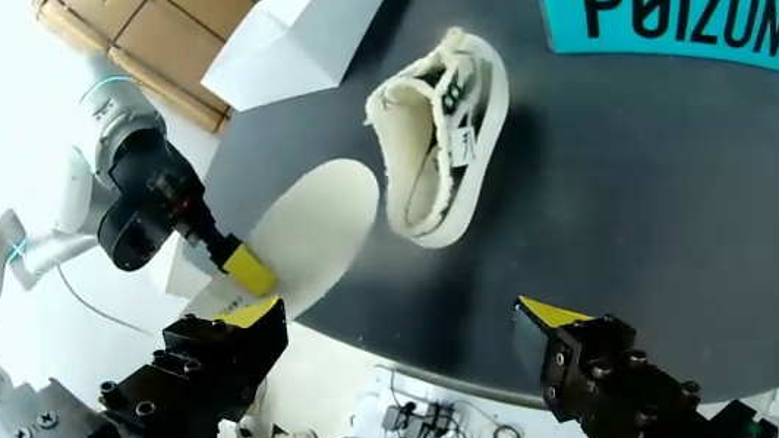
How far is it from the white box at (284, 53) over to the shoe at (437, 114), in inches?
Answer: Approx. 13.7 in
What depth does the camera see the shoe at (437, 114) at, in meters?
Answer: Approx. 0.249 m
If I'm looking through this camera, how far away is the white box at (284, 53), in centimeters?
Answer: Approx. 45.4 cm
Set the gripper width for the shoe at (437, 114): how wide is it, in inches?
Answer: Approx. 5.2 in
